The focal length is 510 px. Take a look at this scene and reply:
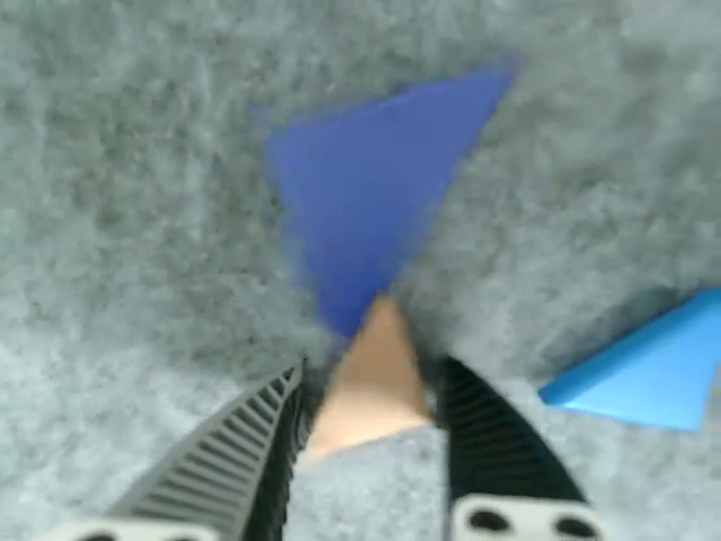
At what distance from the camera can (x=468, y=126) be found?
0.335 ft

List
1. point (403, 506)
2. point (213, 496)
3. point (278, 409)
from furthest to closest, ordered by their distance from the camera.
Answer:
point (403, 506)
point (278, 409)
point (213, 496)

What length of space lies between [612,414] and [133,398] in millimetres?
116

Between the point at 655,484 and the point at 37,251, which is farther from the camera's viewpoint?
the point at 655,484

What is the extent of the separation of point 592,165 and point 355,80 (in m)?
0.053

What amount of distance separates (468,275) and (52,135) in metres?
0.091

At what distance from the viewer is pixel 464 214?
0.111 m

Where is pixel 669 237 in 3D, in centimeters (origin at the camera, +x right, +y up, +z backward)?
(7.0, 0.8, -11.6)

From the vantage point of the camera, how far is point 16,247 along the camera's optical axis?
107 millimetres

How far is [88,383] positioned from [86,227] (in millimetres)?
39

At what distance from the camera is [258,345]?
0.394ft

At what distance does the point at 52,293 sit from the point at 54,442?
0.041 m

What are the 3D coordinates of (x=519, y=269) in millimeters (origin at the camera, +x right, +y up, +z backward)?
(37, 1, -117)

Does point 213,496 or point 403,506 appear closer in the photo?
point 213,496

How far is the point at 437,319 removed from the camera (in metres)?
0.120

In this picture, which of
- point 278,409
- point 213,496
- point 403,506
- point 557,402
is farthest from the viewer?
point 403,506

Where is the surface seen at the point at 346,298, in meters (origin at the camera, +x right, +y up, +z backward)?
(-0.003, -0.006, -0.117)

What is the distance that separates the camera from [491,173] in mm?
107

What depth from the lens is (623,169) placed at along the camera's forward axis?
0.109m

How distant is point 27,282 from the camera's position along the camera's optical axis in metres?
0.110

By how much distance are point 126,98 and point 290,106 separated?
0.101ft

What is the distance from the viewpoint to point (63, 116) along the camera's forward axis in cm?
9.8

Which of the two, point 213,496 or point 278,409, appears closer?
point 213,496
